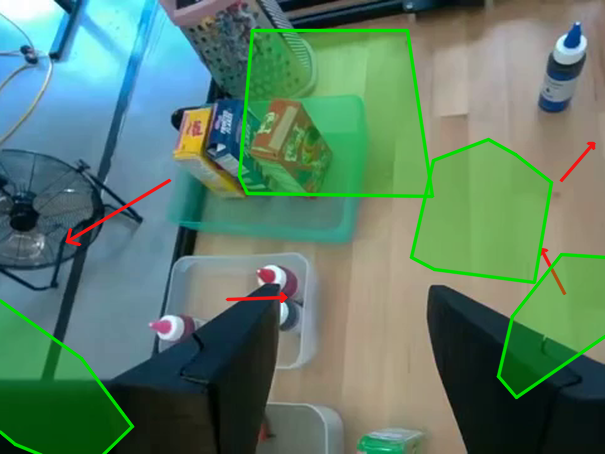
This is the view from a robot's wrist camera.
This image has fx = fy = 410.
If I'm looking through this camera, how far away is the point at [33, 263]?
1.66 m.
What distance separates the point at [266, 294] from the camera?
0.10 m.
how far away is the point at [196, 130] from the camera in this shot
0.51 m.
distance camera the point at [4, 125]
2.47 m.
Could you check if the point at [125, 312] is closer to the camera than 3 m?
Yes.
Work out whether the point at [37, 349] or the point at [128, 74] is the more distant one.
The point at [128, 74].
